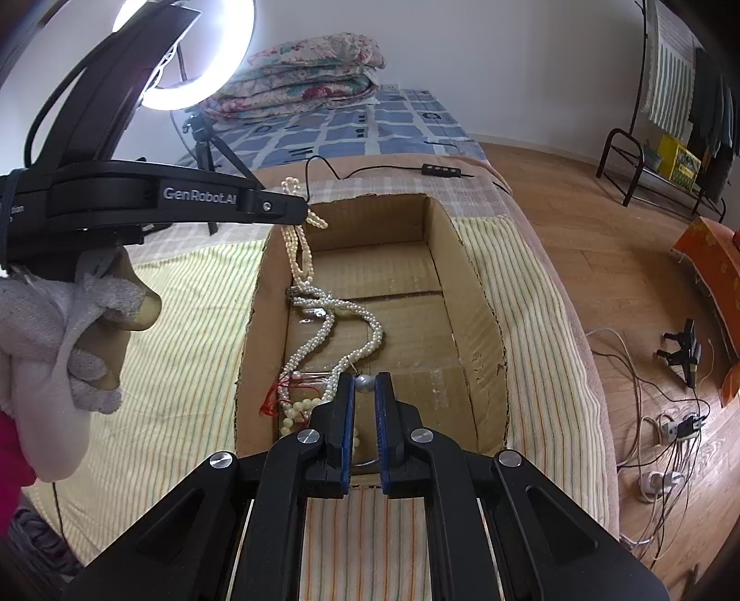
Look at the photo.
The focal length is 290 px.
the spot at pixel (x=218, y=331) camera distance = 27.2 cm
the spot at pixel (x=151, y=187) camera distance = 6.0 cm
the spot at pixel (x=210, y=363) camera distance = 24.9 cm
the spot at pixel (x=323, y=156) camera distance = 56.3 cm
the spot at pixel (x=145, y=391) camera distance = 23.1 cm
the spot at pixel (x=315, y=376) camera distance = 23.1 cm
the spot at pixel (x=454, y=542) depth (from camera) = 4.0 cm
